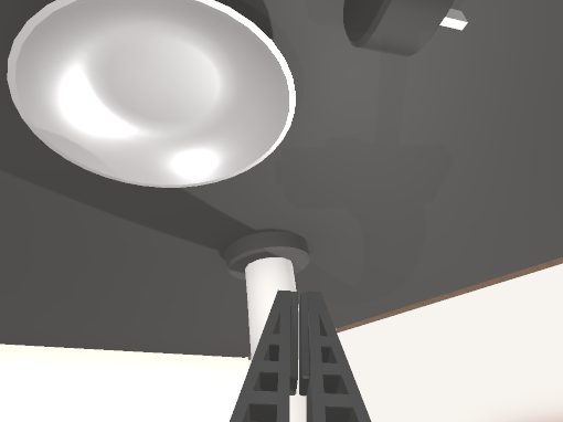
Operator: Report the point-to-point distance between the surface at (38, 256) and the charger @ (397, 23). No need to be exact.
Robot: About 376mm
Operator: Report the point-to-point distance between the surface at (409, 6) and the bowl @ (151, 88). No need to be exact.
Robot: About 138mm
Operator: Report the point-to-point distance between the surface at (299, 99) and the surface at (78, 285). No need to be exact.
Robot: About 354mm
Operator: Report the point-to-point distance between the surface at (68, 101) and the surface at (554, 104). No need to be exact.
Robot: About 315mm
